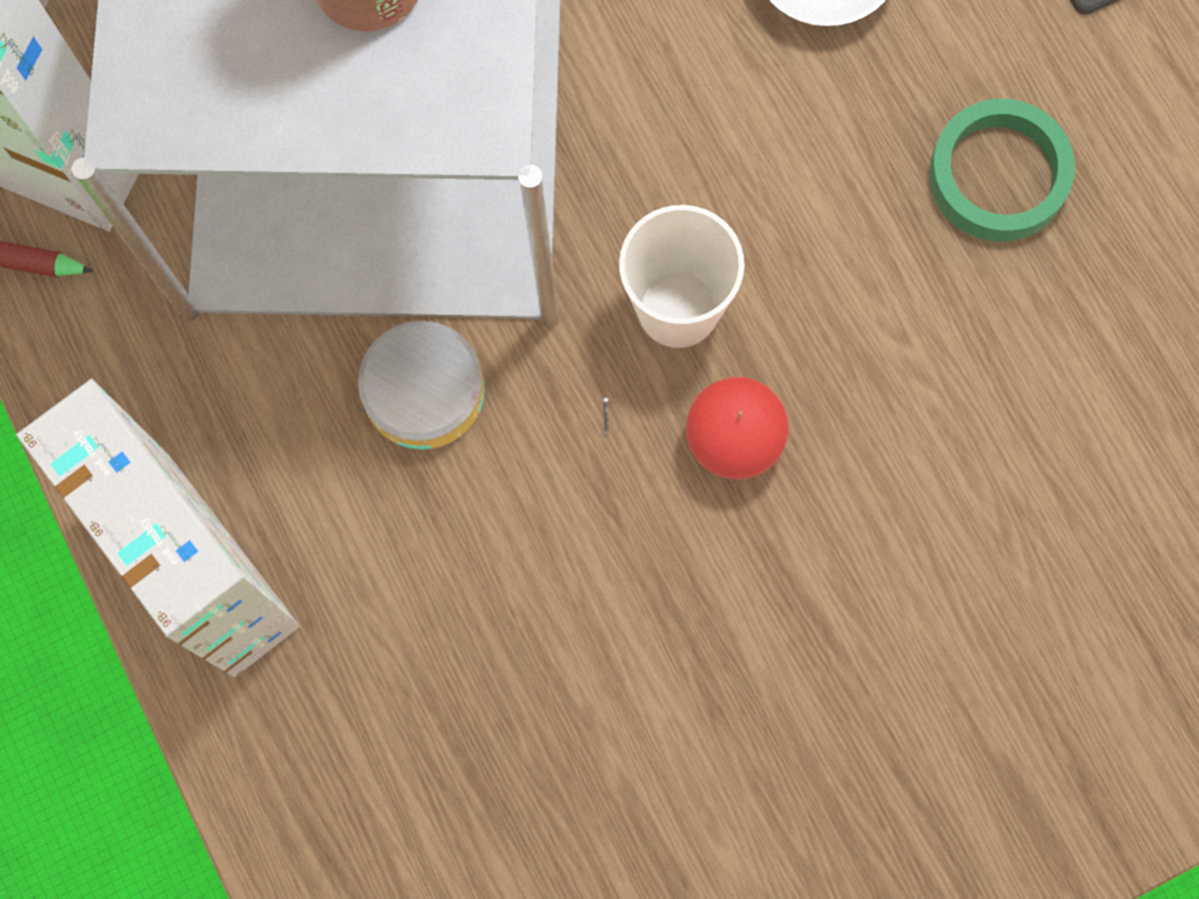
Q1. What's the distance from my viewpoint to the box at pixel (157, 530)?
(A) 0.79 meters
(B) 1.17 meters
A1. (B)

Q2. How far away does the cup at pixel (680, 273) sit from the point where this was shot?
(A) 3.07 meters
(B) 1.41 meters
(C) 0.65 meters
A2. (B)

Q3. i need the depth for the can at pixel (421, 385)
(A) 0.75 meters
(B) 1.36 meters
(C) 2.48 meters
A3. (B)

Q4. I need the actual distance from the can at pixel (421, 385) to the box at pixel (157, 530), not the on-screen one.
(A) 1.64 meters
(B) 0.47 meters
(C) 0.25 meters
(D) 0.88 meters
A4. (C)

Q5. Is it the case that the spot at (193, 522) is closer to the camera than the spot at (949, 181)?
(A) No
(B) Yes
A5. (B)

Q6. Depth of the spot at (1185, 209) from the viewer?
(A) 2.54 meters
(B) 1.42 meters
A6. (B)

